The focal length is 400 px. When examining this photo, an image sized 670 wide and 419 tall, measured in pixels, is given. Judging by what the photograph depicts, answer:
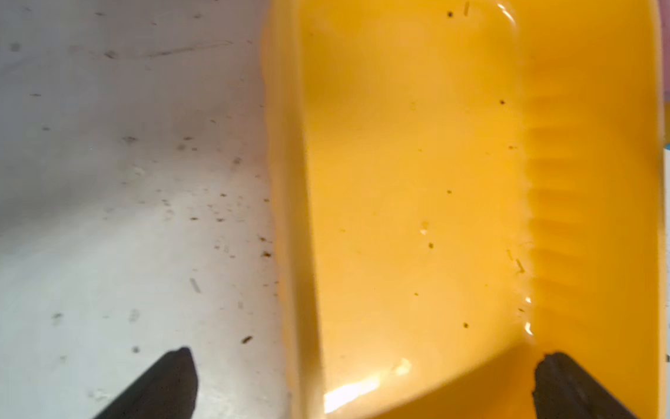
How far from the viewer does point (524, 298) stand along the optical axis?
8.85 inches

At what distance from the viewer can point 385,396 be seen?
193 millimetres

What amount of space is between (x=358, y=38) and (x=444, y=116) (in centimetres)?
5.6

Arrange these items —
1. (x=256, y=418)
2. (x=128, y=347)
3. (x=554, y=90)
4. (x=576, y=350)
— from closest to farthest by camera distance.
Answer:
(x=128, y=347), (x=256, y=418), (x=554, y=90), (x=576, y=350)

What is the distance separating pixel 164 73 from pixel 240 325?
92 millimetres

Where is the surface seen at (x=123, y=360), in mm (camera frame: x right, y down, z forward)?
(-71, 47, 151)

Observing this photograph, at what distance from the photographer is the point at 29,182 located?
0.430 ft

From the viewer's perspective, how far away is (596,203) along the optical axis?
0.197 metres

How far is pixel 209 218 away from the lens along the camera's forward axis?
0.154m

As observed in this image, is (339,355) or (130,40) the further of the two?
(339,355)

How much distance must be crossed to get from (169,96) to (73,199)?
42mm

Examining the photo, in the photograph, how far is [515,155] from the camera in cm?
20.7

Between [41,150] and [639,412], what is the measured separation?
0.893ft

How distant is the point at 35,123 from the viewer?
5.06 inches

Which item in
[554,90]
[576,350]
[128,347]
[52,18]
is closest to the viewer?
[52,18]

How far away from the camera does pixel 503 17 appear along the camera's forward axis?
0.622 feet

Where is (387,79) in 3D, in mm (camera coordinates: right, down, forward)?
(23, -54, 167)

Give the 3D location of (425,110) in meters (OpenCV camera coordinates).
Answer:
(0.043, -0.044, 0.178)

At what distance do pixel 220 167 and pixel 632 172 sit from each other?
0.614 feet

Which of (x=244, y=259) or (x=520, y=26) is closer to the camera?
(x=244, y=259)

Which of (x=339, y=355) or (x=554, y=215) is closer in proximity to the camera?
(x=339, y=355)

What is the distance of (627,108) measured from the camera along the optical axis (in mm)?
171

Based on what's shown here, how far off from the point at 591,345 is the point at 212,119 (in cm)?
22.1
